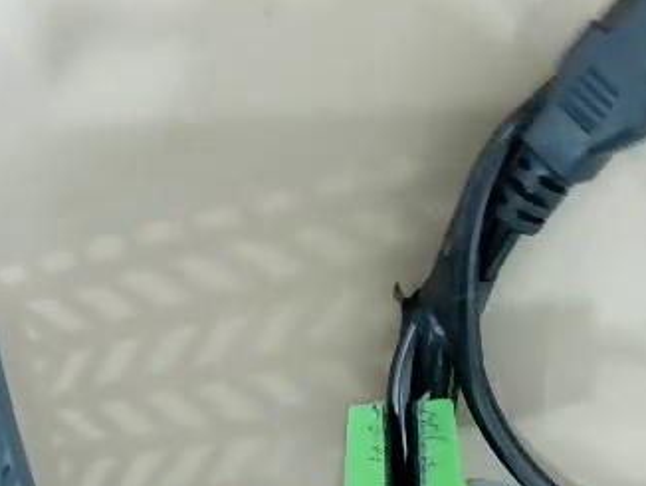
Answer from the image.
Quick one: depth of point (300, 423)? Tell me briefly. Point (300, 423) sits 17.5 cm from the camera.
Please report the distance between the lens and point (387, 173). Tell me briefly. Relative to the camera, point (387, 173) sits at a depth of 15.7 cm.
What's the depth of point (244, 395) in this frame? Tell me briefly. Along the camera's viewing axis, point (244, 395) is 17.3 cm out.
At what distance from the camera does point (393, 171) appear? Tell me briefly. The camera is separated from point (393, 171) by 15.7 cm.
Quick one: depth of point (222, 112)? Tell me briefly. Point (222, 112) appears at a camera distance of 15.6 cm.
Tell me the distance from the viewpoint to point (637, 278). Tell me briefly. In camera coordinates, point (637, 278) has a depth of 16.0 cm.
